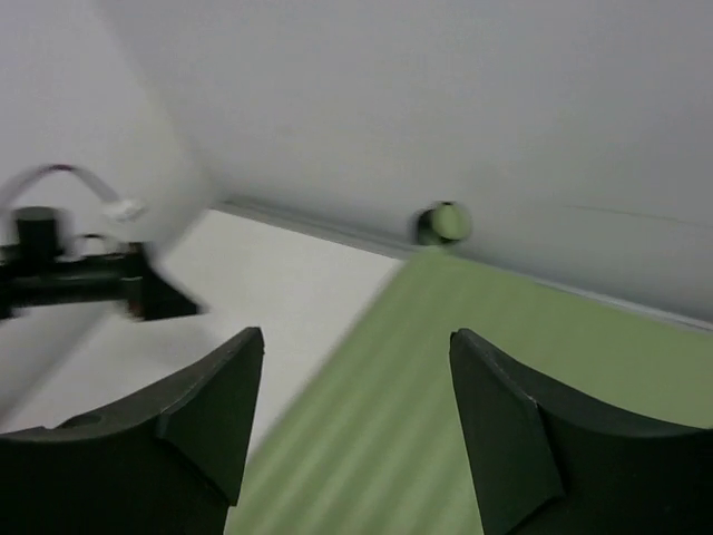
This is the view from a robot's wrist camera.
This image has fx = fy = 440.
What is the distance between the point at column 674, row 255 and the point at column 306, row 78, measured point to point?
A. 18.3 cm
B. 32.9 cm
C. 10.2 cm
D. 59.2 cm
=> D
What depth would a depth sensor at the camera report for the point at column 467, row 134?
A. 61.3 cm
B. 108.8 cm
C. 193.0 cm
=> A
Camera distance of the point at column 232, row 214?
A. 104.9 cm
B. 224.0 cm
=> A
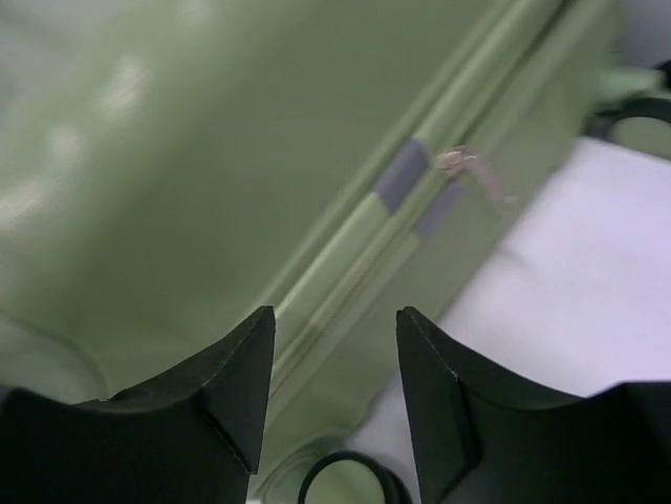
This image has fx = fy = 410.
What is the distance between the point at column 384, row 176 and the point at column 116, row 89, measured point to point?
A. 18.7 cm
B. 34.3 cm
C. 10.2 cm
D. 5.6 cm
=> C
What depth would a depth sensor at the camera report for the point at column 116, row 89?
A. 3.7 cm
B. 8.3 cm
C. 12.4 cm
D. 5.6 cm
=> C
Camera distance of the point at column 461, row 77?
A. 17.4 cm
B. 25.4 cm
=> A
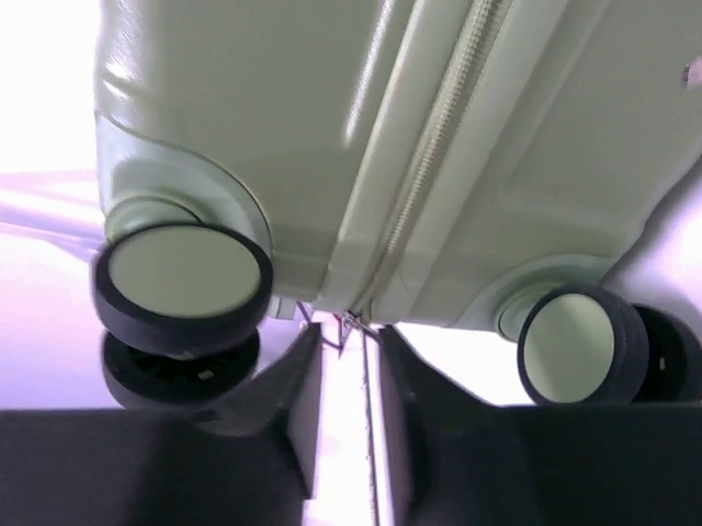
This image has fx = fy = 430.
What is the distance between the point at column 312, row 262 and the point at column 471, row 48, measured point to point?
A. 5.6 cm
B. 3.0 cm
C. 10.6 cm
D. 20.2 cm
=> C
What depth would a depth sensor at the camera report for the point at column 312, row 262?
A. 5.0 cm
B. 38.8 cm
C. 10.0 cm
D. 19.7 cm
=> D
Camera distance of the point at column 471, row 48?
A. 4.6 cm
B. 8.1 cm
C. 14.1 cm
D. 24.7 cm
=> C
